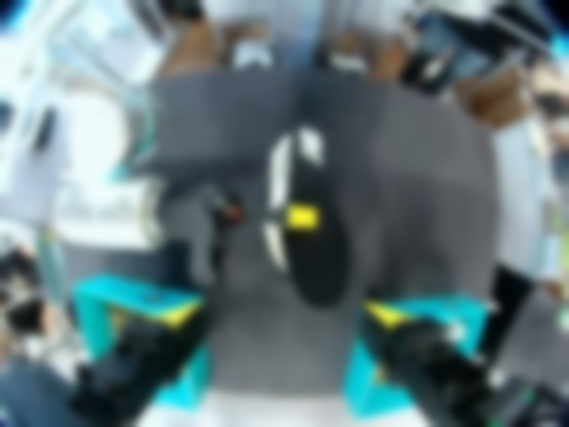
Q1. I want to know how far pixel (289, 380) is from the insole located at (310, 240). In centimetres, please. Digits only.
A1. 48.8

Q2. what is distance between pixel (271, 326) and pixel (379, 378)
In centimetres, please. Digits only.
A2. 39.2

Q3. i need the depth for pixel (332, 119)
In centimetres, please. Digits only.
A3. 51.7

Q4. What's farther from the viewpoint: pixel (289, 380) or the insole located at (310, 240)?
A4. pixel (289, 380)

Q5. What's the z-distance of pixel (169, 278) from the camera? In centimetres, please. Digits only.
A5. 49.3

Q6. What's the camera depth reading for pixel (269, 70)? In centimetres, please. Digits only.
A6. 52.3

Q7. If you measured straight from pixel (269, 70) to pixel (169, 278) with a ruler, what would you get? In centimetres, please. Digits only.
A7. 63.3

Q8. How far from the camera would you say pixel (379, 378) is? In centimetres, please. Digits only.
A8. 47.6

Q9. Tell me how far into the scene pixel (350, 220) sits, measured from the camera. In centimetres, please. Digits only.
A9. 50.6

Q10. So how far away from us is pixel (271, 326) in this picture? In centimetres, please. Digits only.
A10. 49.1

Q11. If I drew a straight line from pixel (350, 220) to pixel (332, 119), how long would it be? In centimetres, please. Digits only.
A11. 26.2

